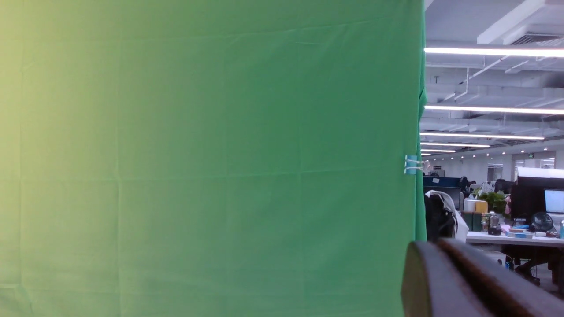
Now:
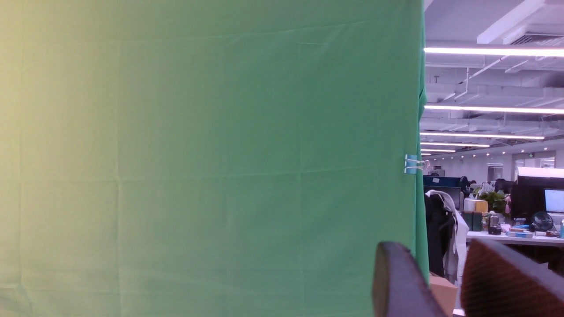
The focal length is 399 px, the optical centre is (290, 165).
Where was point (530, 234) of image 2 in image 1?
[530, 234]
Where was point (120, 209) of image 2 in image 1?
[120, 210]
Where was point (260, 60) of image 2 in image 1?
[260, 60]
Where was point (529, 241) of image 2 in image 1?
[529, 242]
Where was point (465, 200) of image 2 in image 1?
[465, 200]
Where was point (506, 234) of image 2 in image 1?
[506, 235]
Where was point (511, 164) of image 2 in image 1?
[511, 164]
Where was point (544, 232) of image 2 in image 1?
[544, 233]
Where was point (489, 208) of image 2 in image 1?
[489, 209]
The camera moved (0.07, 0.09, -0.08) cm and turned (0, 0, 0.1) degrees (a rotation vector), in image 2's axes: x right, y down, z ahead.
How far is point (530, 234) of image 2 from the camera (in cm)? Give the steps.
Match in image 1: (530, 234)
Lens distortion: small
Without the rotation = (530, 234) rotated by (0, 0, -0.1) degrees = (530, 234)
Parallax in x = 530 - 530 = 0 px, too small to triangulate
Depth ~ 324.0 cm
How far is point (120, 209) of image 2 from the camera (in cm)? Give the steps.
Match in image 1: (120, 210)
Lens distortion: small
Without the rotation = (120, 210) rotated by (0, 0, -0.1) degrees = (120, 210)
Parallax in y = 210 - 209 = 1 px, too small to triangulate
Depth ~ 69.0 cm
